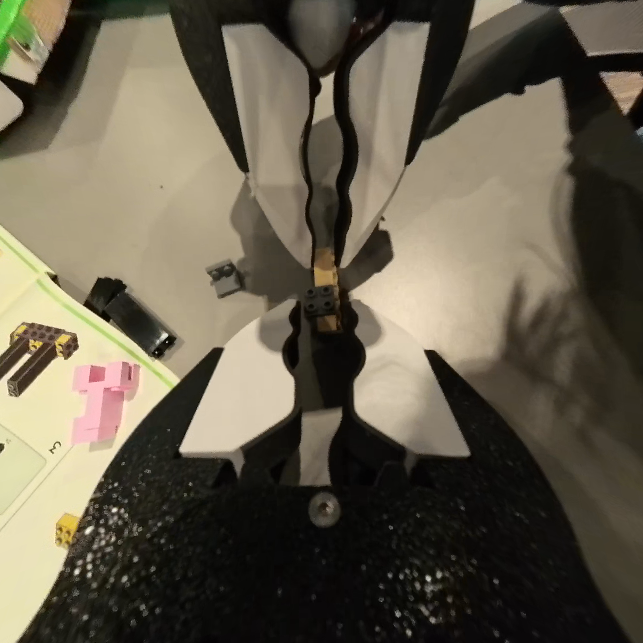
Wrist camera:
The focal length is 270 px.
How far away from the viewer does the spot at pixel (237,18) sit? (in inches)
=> 3.3 inches
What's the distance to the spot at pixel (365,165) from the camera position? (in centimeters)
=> 11.1 centimeters
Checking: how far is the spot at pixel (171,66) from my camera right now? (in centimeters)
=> 26.1 centimeters
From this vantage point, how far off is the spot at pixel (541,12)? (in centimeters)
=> 22.0 centimeters
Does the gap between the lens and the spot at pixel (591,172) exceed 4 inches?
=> Yes
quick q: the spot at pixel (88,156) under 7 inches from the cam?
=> No
